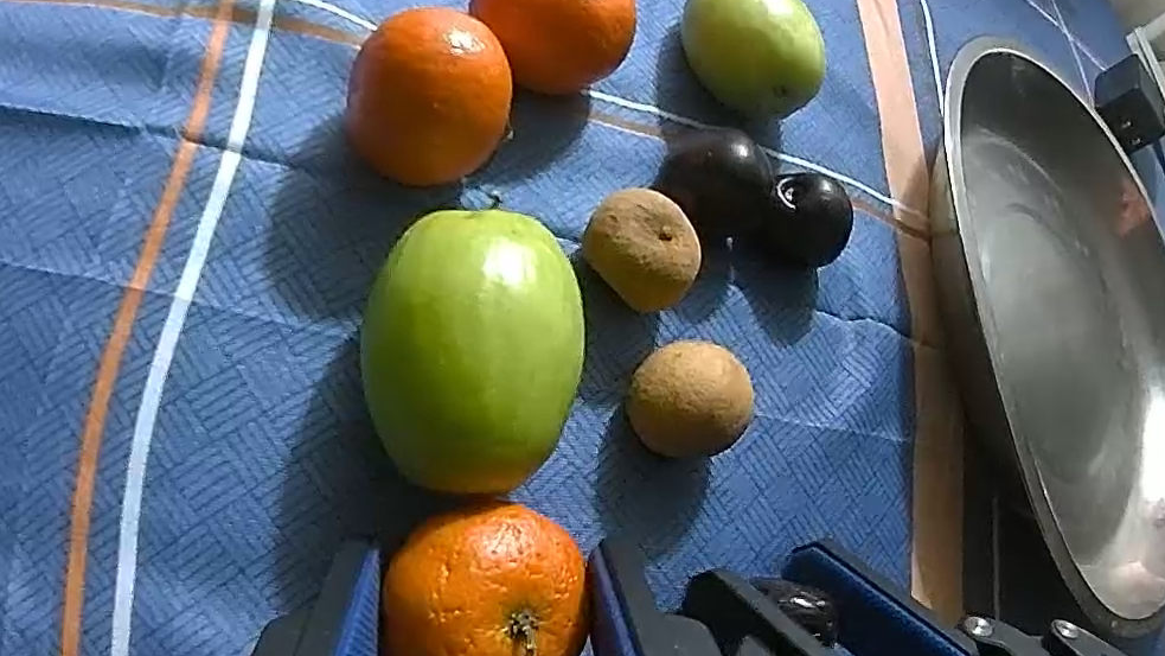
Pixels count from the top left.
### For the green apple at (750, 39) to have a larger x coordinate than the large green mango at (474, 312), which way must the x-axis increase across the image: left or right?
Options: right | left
right

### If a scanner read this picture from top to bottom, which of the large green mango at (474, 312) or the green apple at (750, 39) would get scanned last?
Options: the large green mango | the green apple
the large green mango

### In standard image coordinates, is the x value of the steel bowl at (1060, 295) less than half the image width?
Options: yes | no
no

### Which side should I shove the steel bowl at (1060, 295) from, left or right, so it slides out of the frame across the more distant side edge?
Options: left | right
right

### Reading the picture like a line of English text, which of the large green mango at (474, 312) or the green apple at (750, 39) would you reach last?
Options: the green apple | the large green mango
the green apple

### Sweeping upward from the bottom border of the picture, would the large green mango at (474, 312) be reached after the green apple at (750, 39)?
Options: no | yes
no

